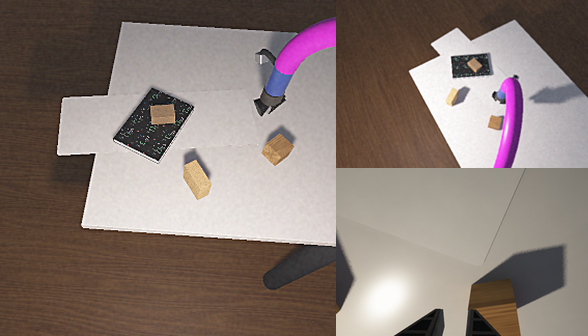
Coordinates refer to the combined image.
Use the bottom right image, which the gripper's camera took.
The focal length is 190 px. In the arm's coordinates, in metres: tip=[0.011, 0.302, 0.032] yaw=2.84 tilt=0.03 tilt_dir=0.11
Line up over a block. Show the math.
Block: pixel (496, 306)
Going straight down, the gripper lands at: (471, 249)
Gap right in the image ≈ 0.034 m
Gap up in the image ≈ -0.047 m
Image right, in the arm's axes = (cos(yaw), sin(yaw)) = (cos(2.84), sin(2.84)) = (-0.955, 0.297)
Image up, in the arm's axes = (-sin(yaw), cos(yaw)) = (-0.297, -0.955)
Move = gap right · image right + gap up · image up = 0.034 · (-0.955, 0.297) + (-0.047) · (-0.297, -0.955) = (-0.019, 0.055) m
Goal = tip + move = (0.011, 0.302) + (-0.019, 0.055) = (-0.008, 0.357) m
Length of the move = √((-0.019)² + 0.055²) = 0.058 m
Lined up already (within 0.02 m)? 0.058 ≥ 0.02, so no
